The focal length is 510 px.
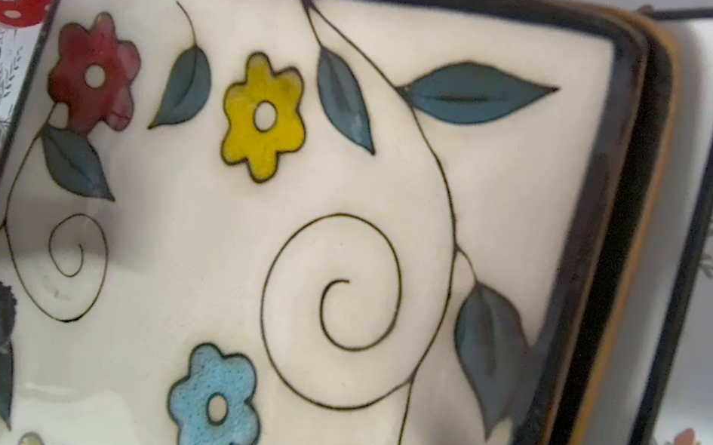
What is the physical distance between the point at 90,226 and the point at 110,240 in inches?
0.44

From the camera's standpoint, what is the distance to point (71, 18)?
0.21 m

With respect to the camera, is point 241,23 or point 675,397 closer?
point 675,397

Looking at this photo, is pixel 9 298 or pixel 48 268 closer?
pixel 9 298

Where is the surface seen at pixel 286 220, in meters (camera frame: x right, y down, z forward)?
(-0.018, 0.000, 0.148)

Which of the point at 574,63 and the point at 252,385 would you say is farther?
the point at 252,385

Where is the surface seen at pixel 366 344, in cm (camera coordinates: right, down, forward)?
(0.4, 2.8, 12.6)

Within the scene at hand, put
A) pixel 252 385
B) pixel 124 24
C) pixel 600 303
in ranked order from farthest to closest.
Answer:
pixel 124 24 > pixel 252 385 > pixel 600 303

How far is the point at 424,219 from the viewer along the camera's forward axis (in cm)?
12.1

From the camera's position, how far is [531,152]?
10.5 centimetres

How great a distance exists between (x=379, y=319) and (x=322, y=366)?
0.068ft

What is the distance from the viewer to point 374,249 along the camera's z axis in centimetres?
12.9

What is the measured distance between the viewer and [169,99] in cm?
18.1

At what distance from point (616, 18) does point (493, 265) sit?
55 mm

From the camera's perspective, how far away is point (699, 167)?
0.09 m

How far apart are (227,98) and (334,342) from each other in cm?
8.0

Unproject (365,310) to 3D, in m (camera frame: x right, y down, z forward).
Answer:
(0.003, 0.021, 0.128)

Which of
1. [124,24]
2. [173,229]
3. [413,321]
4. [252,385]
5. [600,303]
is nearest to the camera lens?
[600,303]

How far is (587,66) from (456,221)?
0.138ft

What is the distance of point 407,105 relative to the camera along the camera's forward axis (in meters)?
0.13

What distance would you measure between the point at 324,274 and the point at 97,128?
110 millimetres

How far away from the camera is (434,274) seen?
11.7 cm

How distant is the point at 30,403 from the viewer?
7.79 inches
